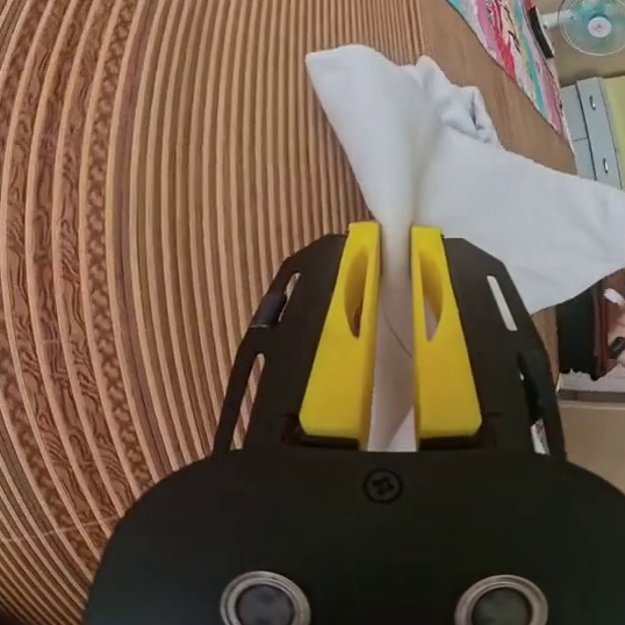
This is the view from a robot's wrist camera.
Tell me the distance from the camera to the surface at (x=296, y=165). [mm] Roughly is fine. Reply in plain English.
=> From the lens, the surface at (x=296, y=165) is about 173 mm away.
For this image, is the surface at (x=536, y=141) less than 300 mm away from the camera?
=> No
what depth is the surface at (x=601, y=309) at
[mm] Roughly is fine. Reply in plain English.
=> The surface at (x=601, y=309) has a depth from the camera of 542 mm.
Would you say the surface at (x=180, y=195) or the surface at (x=314, y=423) is farther from the camera? Reply in plain English.
=> Checking the surface at (x=180, y=195) against the surface at (x=314, y=423), the farther from the camera turns out to be the surface at (x=180, y=195).
How far is the surface at (x=146, y=34) from where the picture was taken (mm)? Roughly is fine. Reply in plain English.
=> The depth of the surface at (x=146, y=34) is 110 mm.
How far back from the lens is the surface at (x=134, y=64) (mm)? Roughly is fine. Reply in plain English.
=> From the lens, the surface at (x=134, y=64) is about 111 mm away.
Next, the distance between the surface at (x=314, y=423) and the surface at (x=536, y=141). [mm] Roughly is fine. Reply in plain English.
=> Taking depth into account, the surface at (x=314, y=423) and the surface at (x=536, y=141) are 758 mm apart.
how far the surface at (x=180, y=195) from the surface at (x=601, y=309)
[mm] Roughly is fine. Reply in plain English.
=> Straight-line distance, the surface at (x=180, y=195) to the surface at (x=601, y=309): 805 mm.
